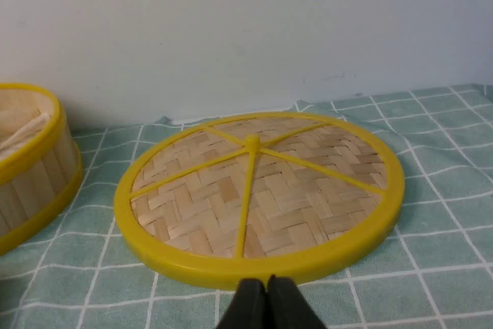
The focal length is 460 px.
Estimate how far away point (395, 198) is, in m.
0.368
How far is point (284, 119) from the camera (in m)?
0.502
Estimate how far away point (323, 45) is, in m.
0.545
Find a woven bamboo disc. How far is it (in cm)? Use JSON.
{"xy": [259, 197], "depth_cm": 37.9}
